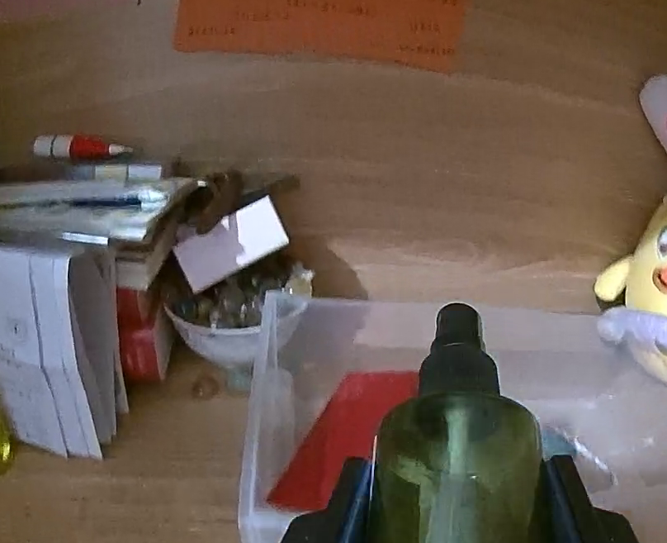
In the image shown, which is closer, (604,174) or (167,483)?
(167,483)

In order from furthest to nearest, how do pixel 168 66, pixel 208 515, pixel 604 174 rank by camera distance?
1. pixel 604 174
2. pixel 168 66
3. pixel 208 515

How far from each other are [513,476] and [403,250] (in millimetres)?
341

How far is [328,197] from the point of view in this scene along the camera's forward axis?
15.73 inches

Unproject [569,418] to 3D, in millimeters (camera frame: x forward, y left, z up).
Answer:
(332, -171, -107)

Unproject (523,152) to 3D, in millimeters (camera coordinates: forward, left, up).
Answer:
(393, -153, 102)

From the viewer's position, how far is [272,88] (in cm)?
35.7

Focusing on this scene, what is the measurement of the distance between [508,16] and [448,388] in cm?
33.3

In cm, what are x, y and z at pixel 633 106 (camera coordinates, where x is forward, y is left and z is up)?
(37.3, -25.2, 15.6)

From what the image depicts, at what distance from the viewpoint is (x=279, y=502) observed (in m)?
0.22

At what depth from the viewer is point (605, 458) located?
29.4cm

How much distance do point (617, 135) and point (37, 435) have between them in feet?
1.65

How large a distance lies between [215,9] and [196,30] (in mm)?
19

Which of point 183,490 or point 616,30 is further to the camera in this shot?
point 616,30

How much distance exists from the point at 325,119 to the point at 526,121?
0.527ft

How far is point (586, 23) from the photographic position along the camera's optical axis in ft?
1.12

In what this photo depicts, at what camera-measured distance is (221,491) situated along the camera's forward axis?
0.27m

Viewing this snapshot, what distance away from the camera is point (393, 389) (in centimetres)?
29.3

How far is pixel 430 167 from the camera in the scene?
39.5 centimetres

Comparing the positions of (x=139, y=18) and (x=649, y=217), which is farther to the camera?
(x=649, y=217)

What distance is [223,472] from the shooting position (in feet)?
0.92

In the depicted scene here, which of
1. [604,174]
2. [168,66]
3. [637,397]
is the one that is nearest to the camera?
[637,397]

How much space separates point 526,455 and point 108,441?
27.9 centimetres
